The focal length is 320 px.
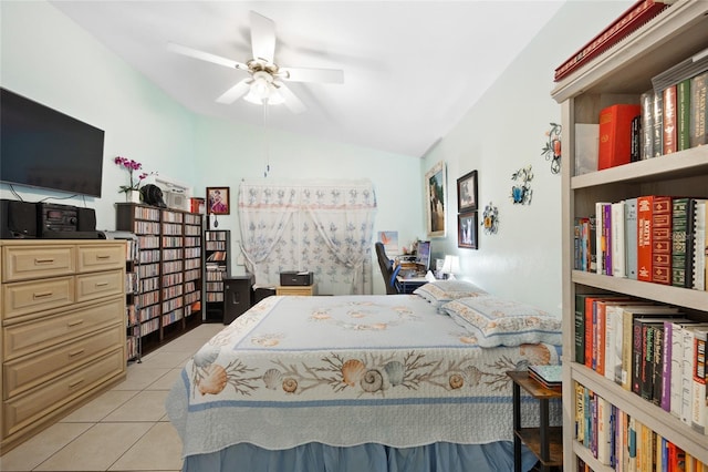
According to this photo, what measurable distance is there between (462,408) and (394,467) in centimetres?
42

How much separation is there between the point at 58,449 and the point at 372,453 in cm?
185

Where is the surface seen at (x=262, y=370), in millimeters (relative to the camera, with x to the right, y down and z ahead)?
(-430, 634, 1512)

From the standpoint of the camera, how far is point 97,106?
3.02 m

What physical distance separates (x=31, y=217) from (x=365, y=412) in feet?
8.44

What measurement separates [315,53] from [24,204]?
2360 mm

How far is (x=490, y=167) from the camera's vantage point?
267 centimetres

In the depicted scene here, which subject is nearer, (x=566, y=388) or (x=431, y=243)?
(x=566, y=388)

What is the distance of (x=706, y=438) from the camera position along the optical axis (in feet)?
2.31

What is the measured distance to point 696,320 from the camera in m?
0.94

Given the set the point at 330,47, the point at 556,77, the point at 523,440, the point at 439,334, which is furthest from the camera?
the point at 330,47

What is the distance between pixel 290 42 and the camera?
8.36ft

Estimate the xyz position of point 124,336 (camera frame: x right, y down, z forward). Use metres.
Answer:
(-1.96, 0.85, 2.73)

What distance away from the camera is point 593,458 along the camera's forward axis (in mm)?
1038

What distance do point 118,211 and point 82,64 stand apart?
4.37ft

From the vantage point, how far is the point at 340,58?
265 cm

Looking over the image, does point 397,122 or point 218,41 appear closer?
point 218,41

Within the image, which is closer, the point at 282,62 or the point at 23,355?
the point at 23,355

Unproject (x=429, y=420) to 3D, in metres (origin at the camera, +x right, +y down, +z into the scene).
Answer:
(0.36, 0.87, 1.52)

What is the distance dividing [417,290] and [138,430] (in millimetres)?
2266

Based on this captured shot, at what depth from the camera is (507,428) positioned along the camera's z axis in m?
1.53

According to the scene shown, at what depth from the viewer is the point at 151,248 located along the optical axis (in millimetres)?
3600

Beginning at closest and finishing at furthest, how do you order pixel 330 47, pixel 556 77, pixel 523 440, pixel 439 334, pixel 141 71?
1. pixel 556 77
2. pixel 523 440
3. pixel 439 334
4. pixel 330 47
5. pixel 141 71
